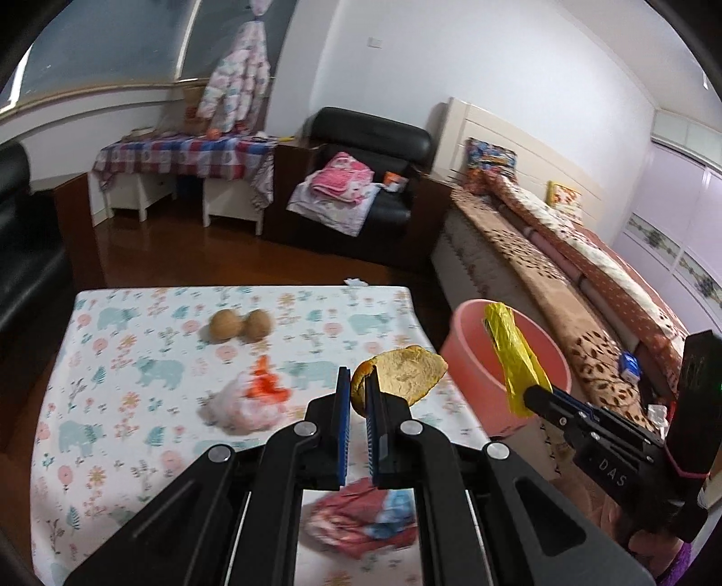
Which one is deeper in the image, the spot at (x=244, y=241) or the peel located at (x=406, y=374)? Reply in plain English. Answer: The spot at (x=244, y=241) lies farther out.
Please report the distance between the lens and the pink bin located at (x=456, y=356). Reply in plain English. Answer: It's 34.5 cm away.
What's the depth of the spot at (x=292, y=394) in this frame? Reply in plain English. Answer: Roughly 27.0 cm.
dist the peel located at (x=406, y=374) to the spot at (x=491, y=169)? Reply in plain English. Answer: Close to 186.1 cm.
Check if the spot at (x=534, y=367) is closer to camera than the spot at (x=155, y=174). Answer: Yes
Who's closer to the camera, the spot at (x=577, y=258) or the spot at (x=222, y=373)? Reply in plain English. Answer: The spot at (x=222, y=373), it seems.
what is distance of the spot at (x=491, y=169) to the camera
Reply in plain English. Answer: I'd estimate 151.5 cm.
